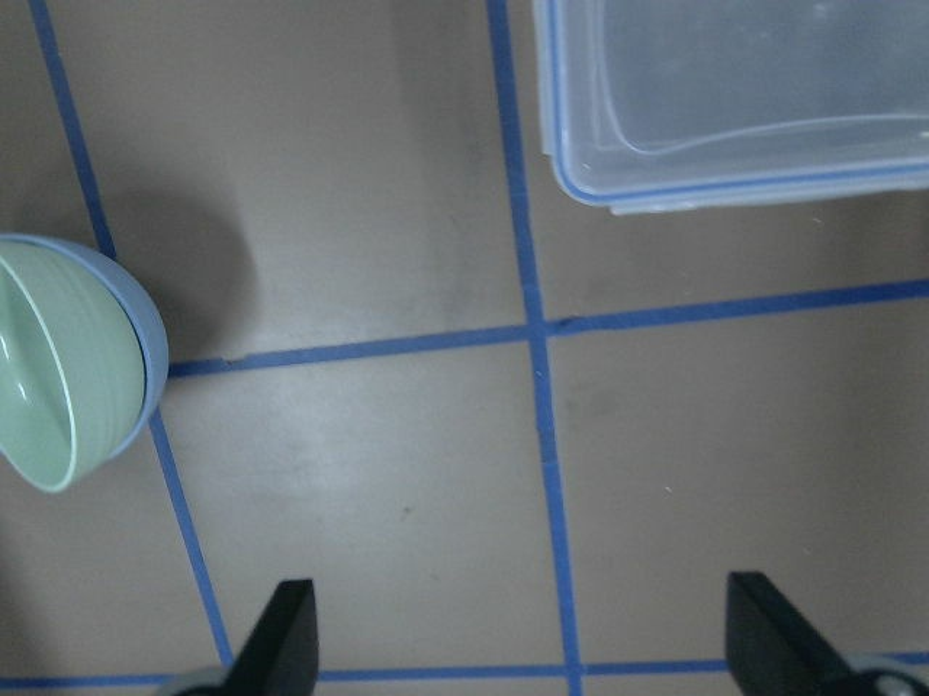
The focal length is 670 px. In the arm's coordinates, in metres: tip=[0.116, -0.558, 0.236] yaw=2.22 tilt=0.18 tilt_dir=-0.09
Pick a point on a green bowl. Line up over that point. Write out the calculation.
Green bowl: at (73, 369)
Spot straight below the gripper: (539, 355)
Offset right in the picture ~ -0.209 m
Offset up in the picture ~ 0.019 m, after correcting for the viewing angle (in raw pixels, the point is below the landing spot)
Picture right, in the arm's axes = (cos(yaw), sin(yaw)) = (cos(2.22), sin(2.22)) = (-0.605, 0.797)
Picture up, in the arm's axes = (-sin(yaw), cos(yaw)) = (-0.797, -0.605)
Move = offset right * picture right + offset up * picture up = -0.209 * (-0.605, 0.797) + 0.019 * (-0.797, -0.605) = (0.111, -0.178) m
Target = tip + move = (0.116, -0.558) + (0.111, -0.178) = (0.227, -0.736) m
Length of the move = sqrt(0.111**2 + (-0.178)**2) = 0.210 m
Already lined up (within 0.02 m)? 0.210 >= 0.02, so no
